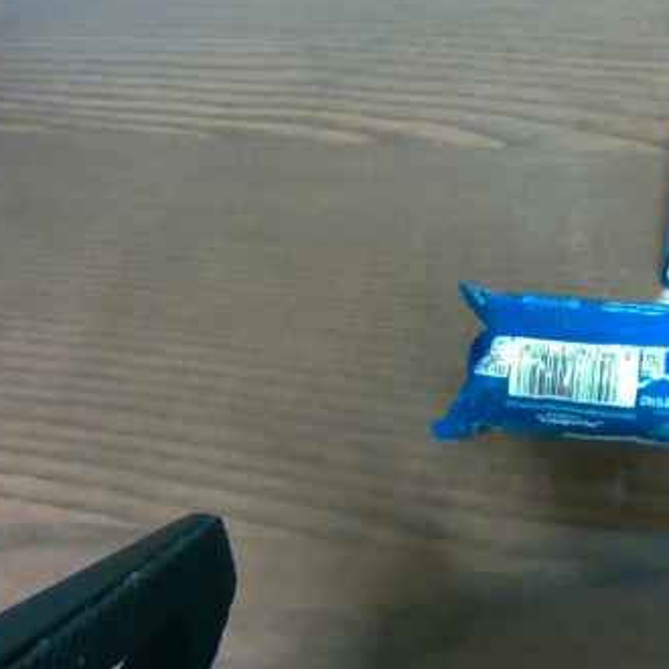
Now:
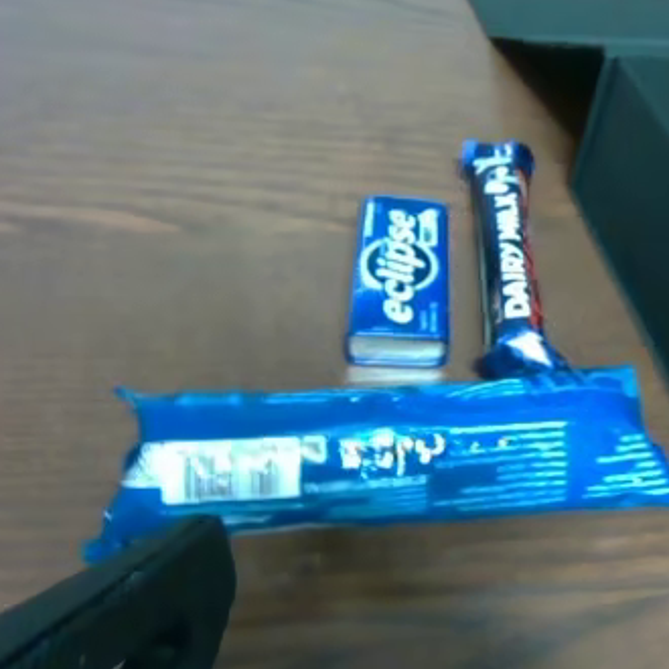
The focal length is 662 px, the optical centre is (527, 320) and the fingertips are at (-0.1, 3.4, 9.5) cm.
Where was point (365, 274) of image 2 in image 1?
out of view
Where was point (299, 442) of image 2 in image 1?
[638, 353]
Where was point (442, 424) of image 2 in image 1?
out of view
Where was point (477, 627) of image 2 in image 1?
out of view
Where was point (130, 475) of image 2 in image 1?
[481, 363]
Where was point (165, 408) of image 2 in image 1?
[512, 304]
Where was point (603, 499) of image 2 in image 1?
out of view
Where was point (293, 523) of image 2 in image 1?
[619, 433]
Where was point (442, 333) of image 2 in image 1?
out of view
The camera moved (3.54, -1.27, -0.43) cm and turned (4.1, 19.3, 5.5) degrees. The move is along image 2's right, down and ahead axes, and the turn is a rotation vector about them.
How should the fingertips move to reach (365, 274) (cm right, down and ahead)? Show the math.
Same point in image 1: out of view, so can't triangulate
Depth ≈ 26.2 cm
Right of the camera = (x - centre x) · depth / focal length = (365 - 527) · 26.2 / 662 = -6.4 cm
Down from the camera = (y - centre y) · depth / focal length = (274 - 320) · 26.2 / 662 = -1.8 cm
From the fingertips = (right, down, depth) - fingertips = (-6.4, -1.8, 26.2) - (-0.1, 3.4, 9.5) = (-6.3, -5.2, 16.7) cm
Between the fingers? no
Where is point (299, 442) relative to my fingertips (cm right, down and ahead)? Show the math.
Same point in image 1: (638, 353)
Lens distortion: small
With the camera's turn undone = (638, 353) rotated by (-4.1, -19.3, -5.5) degrees = (418, 401)
Shift in x = 418 - 299 = 119 px
Pixels from centre = 418 - 527 = -109 px
Depth = (focal length · move right - pixels from centre · move ahead) / shift = (662 · 3.54 - (-109) · (-0.43)) / 119 = (2343.48 - 46.87) / 119 = 2296.61 / 119 = 19.3 cm
Right of the camera = (x - centre x) · depth / focal length = (299 - 527) · 19.3 / 662 = -6.6 cm
Down from the camera = (y - centre y) · depth / focal length = (442 - 320) · 19.3 / 662 = 3.6 cm
From the fingertips = (right, down, depth) - fingertips = (-6.6, 3.6, 19.3) - (-0.1, 3.4, 9.5) = (-6.5, 0.2, 9.8) cm
Between the fingers? no
